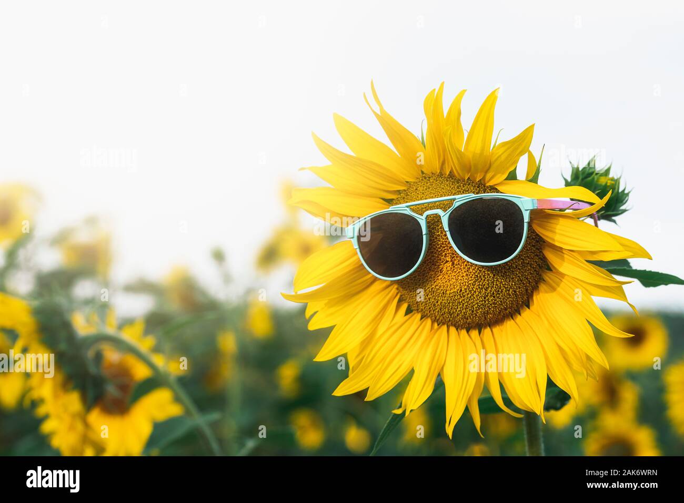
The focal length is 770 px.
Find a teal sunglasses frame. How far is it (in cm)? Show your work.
Pixel: (444, 218)
Edges: (350, 238), (586, 204)
Size in the image = √((586 - 350)² + (238 - 204)²) = 238 px
Real size ≈ 17.2 cm
Distance = focal length · real size / size in the image = 770 · 17.2 / 238 = 55.6 cm
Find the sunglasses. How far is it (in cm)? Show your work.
Pixel: (461, 225)
Edges: (354, 247), (588, 206)
Size in the image = √((588 - 354)² + (247 - 206)²) = 238 px
Real size ≈ 17.3 cm
Distance = focal length · real size / size in the image = 770 · 17.3 / 238 = 56.0 cm
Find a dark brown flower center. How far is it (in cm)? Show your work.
Pixel: (461, 276)
Edges: (409, 183), (502, 320)
Size in the image = √((502 - 409)² + (320 - 183)²) = 166 px
Real size ≈ 12.3 cm
Distance = focal length · real size / size in the image = 770 · 12.3 / 166 = 57.1 cm
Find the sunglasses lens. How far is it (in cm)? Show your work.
Pixel: (487, 229)
Edges: (449, 229), (524, 229)
Size in the image = 524 - 449 = 75 px
Real size ≈ 5.4 cm
Distance = focal length · real size / size in the image = 770 · 5.4 / 75 = 55.4 cm
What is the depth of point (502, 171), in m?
0.549
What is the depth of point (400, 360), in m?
0.581
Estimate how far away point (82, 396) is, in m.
0.833
